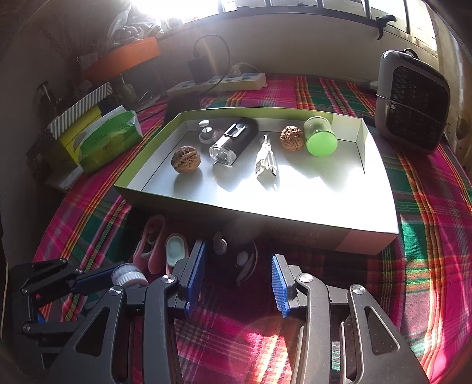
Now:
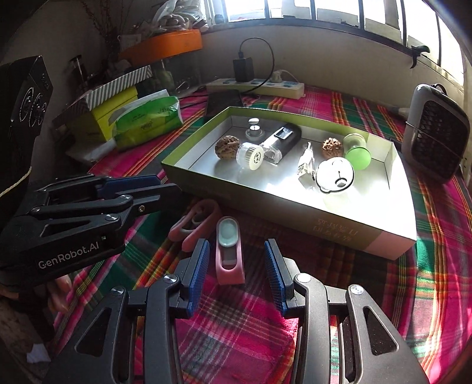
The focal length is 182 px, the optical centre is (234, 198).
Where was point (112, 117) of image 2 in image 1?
[76, 142]
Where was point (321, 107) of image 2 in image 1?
[283, 94]
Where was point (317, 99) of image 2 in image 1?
[279, 86]
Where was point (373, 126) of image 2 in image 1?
[342, 105]
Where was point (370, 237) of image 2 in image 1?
[338, 237]
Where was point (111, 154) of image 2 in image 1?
[81, 180]
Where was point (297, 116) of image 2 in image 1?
[253, 109]
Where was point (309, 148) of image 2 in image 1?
[266, 142]
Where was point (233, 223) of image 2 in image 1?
[180, 240]
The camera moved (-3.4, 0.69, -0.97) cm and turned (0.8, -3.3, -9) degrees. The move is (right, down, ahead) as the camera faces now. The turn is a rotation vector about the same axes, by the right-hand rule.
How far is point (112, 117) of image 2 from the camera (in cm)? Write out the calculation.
Match in image 1: (76, 142)
Lens distortion: too large to triangulate
Estimated depth ≈ 24.7 cm
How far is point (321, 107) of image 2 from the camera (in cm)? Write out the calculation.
Match in image 1: (283, 94)
Lens distortion: too large to triangulate
Estimated depth ≈ 30.6 cm
